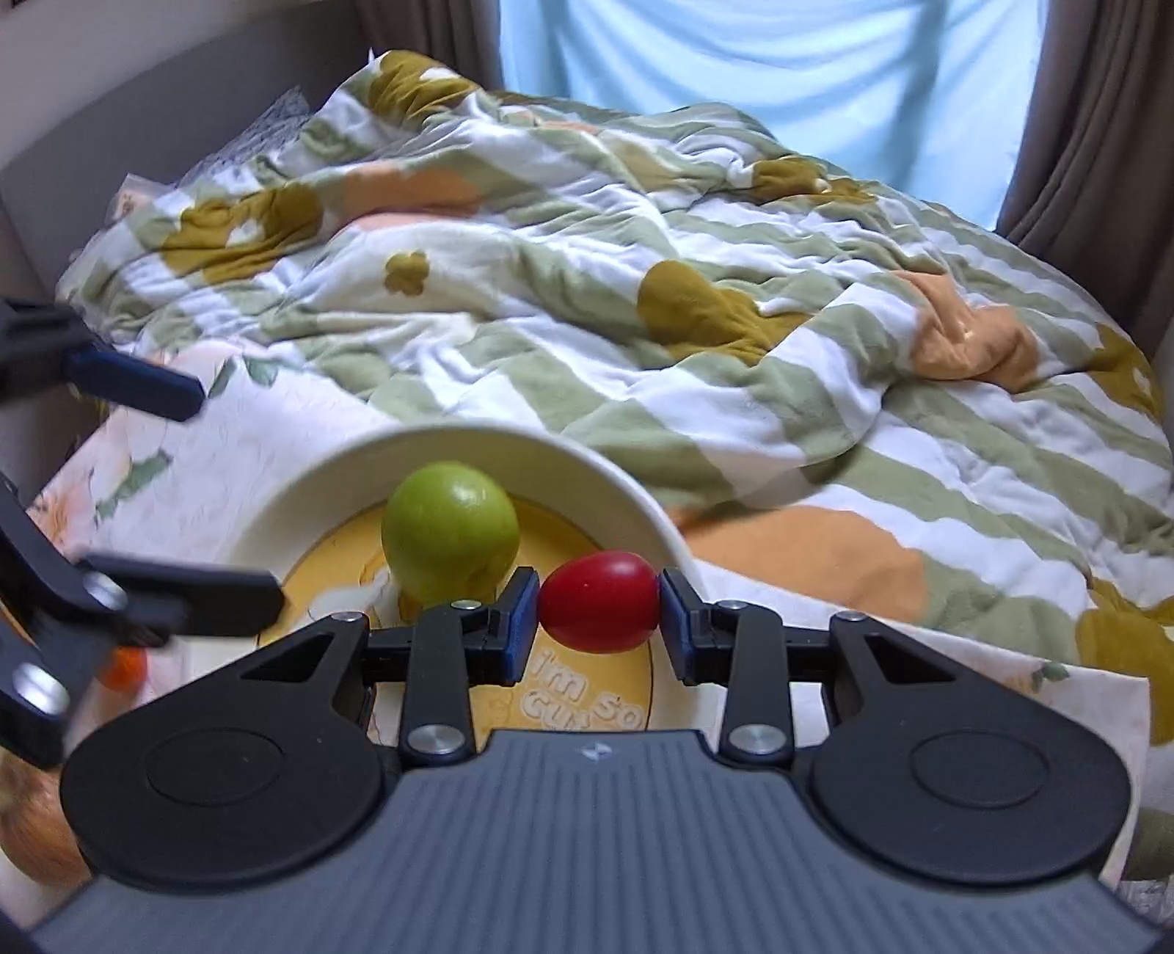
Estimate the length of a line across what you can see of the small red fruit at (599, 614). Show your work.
Actual size ≈ 2.6 cm
Edge pixels: (596, 552), (601, 654)
Size in the image = √((601 - 596)² + (654 - 552)²) = 102 px
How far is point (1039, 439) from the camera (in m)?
0.47
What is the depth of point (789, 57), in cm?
92.6
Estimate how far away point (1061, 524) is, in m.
0.40
